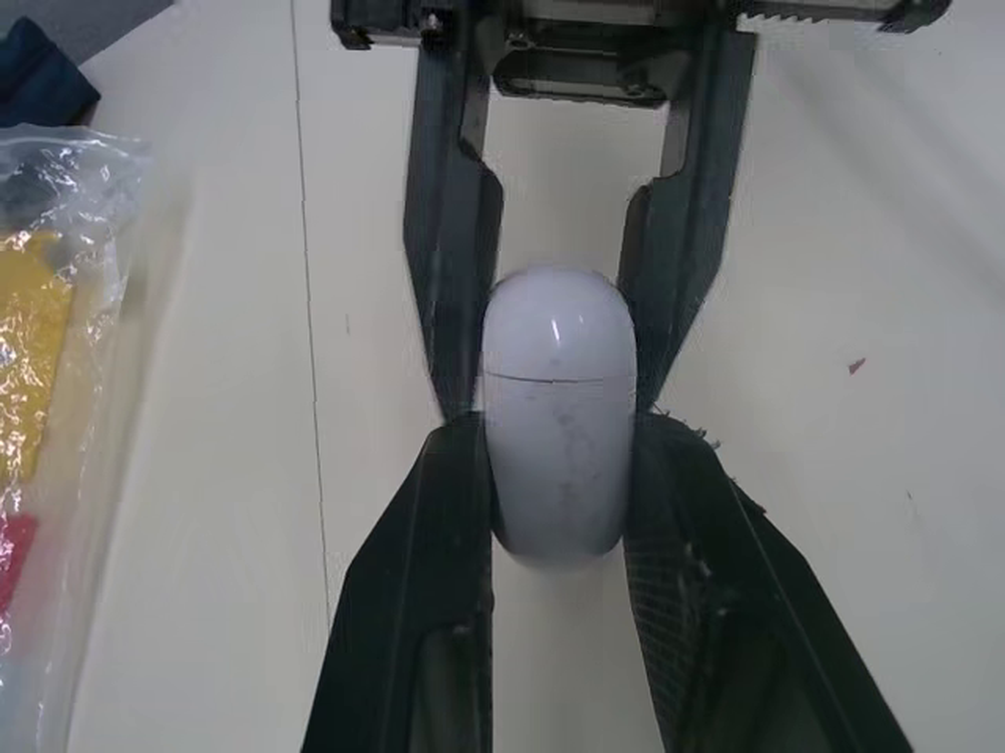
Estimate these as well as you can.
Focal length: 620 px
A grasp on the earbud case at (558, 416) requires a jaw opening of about 2 cm.
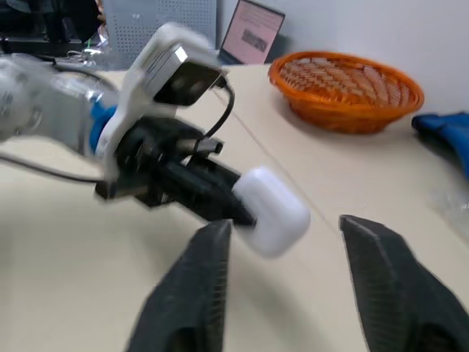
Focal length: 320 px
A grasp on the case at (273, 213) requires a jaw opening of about 6 cm.
